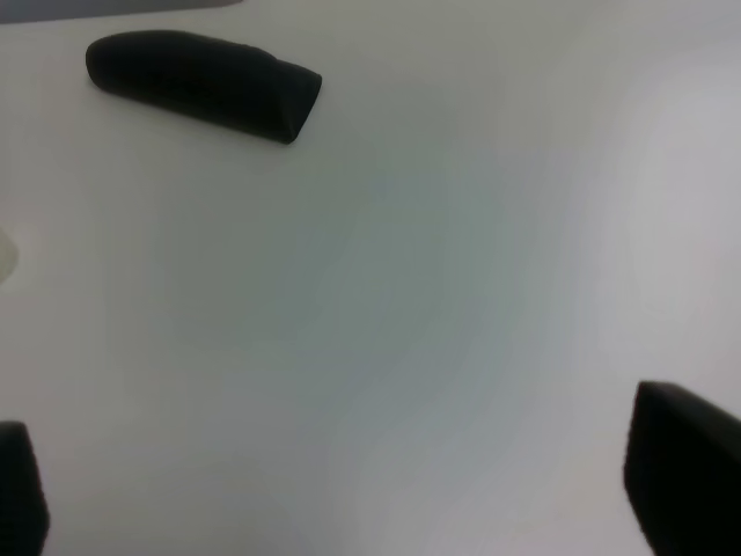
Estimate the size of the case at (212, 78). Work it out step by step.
Actual size ≈ 18.4 cm
Opposite edges: (92, 43), (312, 108)
Apparent size = √((312 - 92)² + (108 - 43)²) = 229 px
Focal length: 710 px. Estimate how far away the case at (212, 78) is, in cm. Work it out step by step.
Distance from the camera = focal length × actual size / apparent size = 710 × 18.4 / 229 = 57.0 cm
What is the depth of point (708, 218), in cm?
46.8
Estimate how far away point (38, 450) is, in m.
0.41
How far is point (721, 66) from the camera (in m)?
0.55
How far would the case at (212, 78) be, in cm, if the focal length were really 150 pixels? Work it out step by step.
Distance from the camera = focal length × actual size / apparent size = 150 × 18.4 / 229 = 12.1 cm
